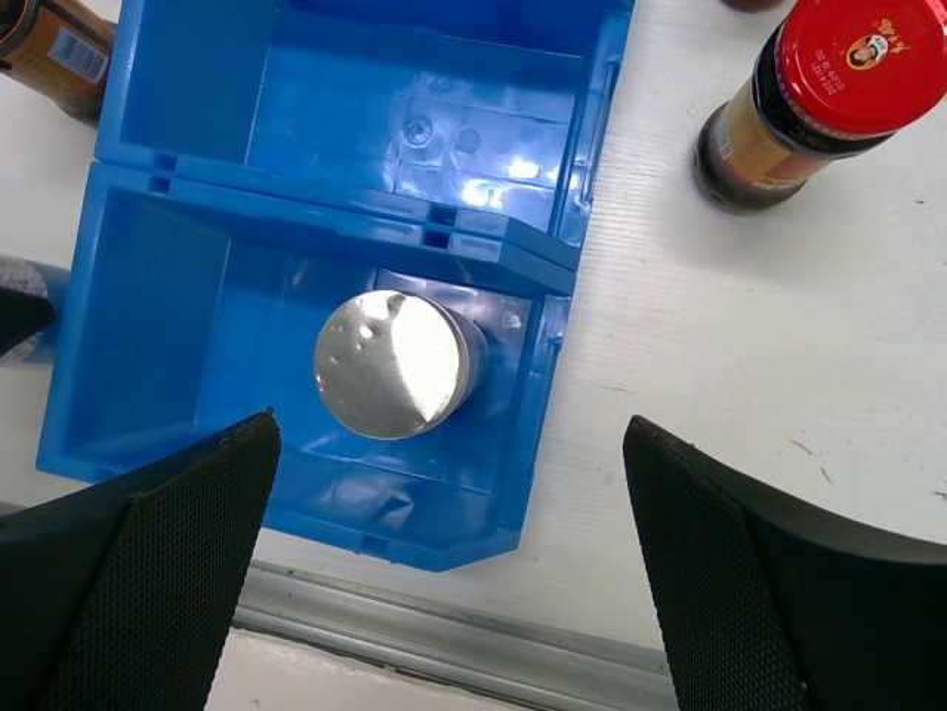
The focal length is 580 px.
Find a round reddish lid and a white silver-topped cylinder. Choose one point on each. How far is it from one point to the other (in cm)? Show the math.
Round reddish lid: at (863, 62), depth ~ 21.9 cm
White silver-topped cylinder: at (400, 359), depth ~ 21.7 cm
Difference across the image ~ 21.0 cm
Depth difference = 21.9 - 21.7 = 0.2 cm
Total distance = sqrt(difference across the image**2 + depth difference**2) = sqrt(21.0**2 + 0.2**2) = 21.0 cm
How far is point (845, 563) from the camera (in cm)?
6.1
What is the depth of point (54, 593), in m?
0.071
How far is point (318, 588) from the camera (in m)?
0.382
